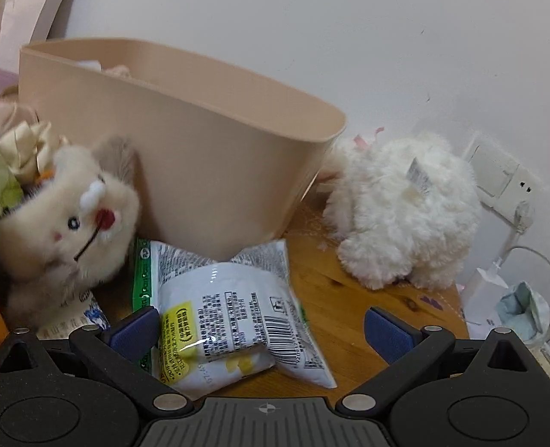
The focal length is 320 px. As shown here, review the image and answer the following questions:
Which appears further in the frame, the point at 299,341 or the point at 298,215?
the point at 298,215

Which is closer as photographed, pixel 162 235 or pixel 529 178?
pixel 162 235

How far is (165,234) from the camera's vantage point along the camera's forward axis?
0.214m

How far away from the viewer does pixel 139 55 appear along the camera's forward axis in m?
0.346

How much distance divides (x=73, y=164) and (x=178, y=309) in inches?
3.63

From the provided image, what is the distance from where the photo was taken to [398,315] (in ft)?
0.885

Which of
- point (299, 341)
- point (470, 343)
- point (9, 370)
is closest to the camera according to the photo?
point (9, 370)

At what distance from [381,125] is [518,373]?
42.5 cm

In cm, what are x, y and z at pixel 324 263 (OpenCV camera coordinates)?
(4.6, 3.7, 29.8)

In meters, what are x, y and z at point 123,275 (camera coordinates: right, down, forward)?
(-0.102, 0.034, 0.197)

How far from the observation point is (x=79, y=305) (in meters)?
0.142

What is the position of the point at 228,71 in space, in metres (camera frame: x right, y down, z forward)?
(-0.052, -0.175, 0.339)

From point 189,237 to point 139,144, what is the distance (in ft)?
0.228

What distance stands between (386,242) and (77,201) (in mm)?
224

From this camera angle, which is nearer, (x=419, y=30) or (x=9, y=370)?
(x=9, y=370)

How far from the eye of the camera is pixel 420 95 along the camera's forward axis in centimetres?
39.5

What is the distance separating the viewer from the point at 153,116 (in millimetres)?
165

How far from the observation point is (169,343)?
0.133 metres

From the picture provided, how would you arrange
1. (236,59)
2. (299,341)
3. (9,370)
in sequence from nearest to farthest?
(9,370), (299,341), (236,59)

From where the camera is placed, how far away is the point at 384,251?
0.839 feet

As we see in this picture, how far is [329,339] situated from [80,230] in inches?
6.97

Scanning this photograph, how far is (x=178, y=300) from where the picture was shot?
146 mm

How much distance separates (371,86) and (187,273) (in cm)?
38.1
